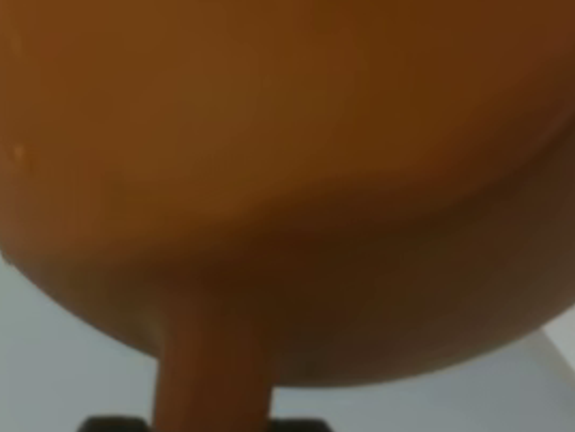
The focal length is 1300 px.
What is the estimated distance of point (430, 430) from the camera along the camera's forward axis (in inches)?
13.81

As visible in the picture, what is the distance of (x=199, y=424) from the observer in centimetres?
10.4

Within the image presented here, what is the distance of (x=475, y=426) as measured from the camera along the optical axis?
1.144 ft

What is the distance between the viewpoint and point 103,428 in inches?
4.01

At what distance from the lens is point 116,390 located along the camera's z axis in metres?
0.378
